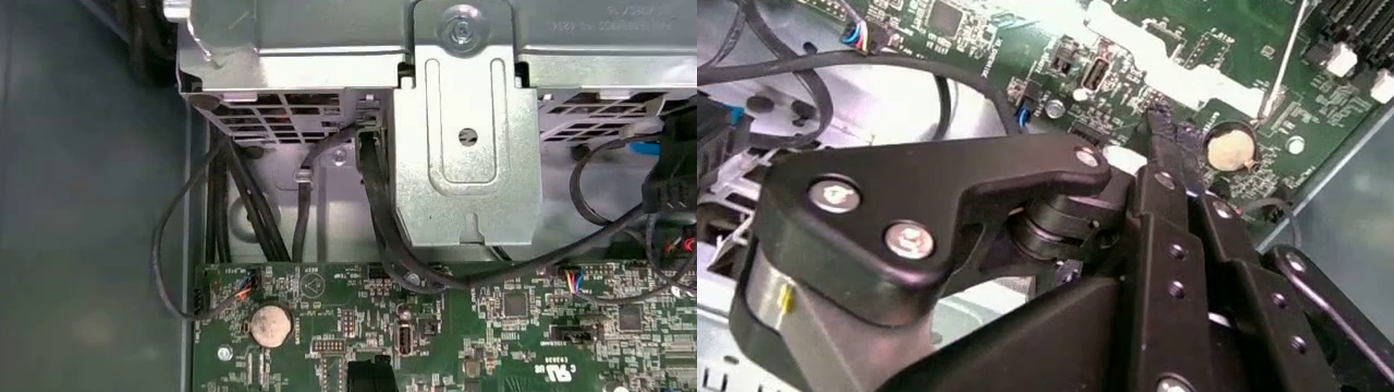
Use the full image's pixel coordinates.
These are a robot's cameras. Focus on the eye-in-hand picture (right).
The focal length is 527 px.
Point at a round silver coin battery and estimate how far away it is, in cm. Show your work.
Pixel: (1233, 147)
Opposite edges: (1226, 121), (1234, 172)
Size in pixels = sqrt((1234 - 1226)^2 + (172 - 121)^2) = 52 px
Actual size: about 2.2 cm
Depth = focal length * actual size / size in pixels = 527 * 2.2 / 52 = 22.3 cm
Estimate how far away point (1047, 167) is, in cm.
10.3
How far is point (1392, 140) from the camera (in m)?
0.20
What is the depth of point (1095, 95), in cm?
21.1
